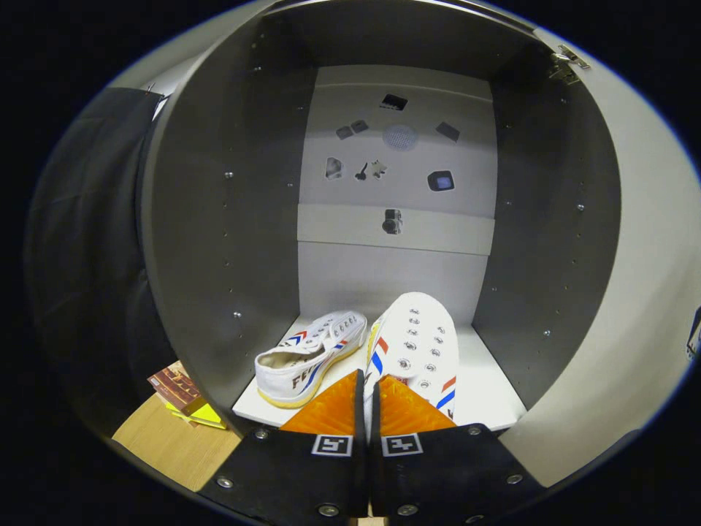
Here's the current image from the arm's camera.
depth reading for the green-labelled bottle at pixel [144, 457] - not in frame
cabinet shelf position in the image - [491, 398]
